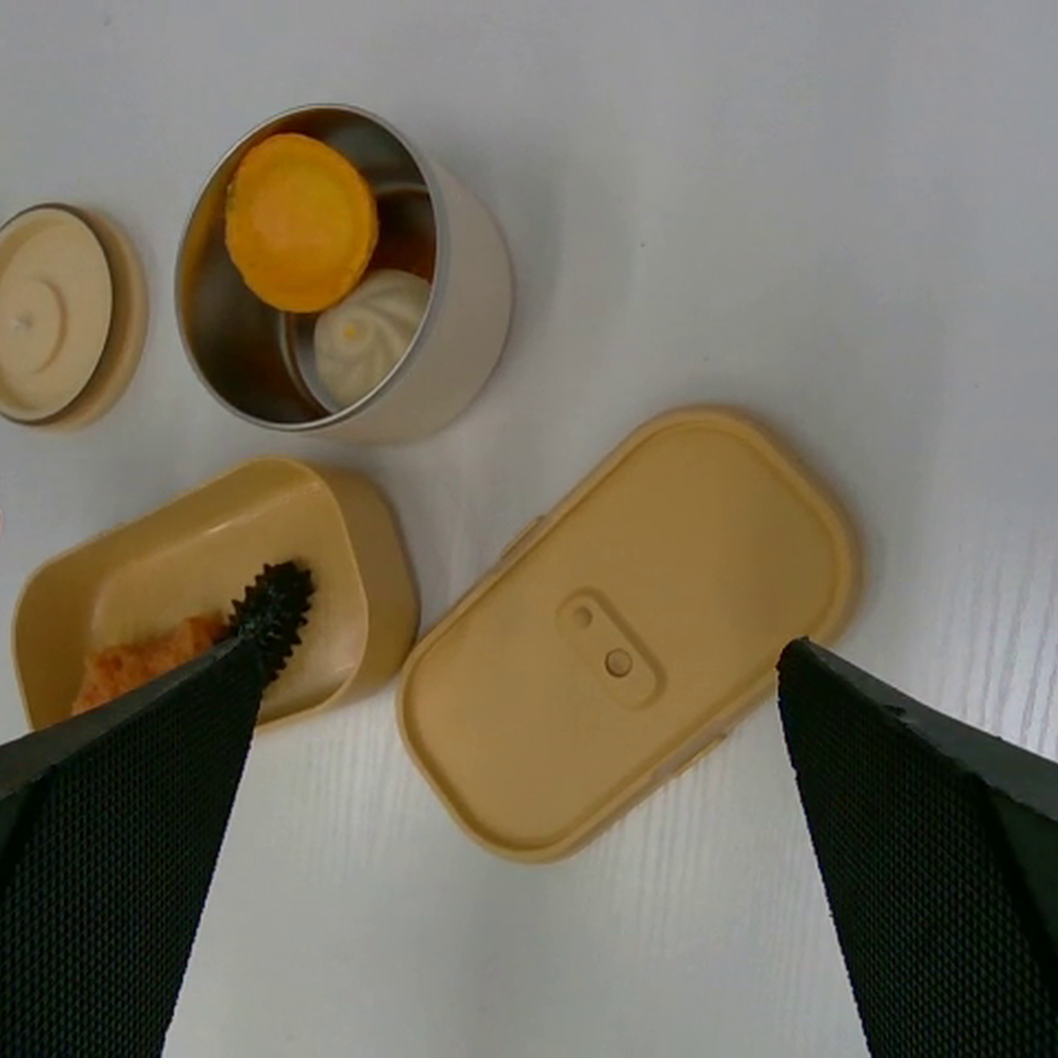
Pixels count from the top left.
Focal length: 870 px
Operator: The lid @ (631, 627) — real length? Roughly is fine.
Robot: about 0.18 metres
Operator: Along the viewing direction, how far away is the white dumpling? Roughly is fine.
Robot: about 0.32 metres
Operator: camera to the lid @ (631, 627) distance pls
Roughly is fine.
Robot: about 0.31 metres
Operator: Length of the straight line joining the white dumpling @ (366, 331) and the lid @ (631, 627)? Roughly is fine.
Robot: about 0.14 metres
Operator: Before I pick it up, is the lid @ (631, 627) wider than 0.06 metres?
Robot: yep
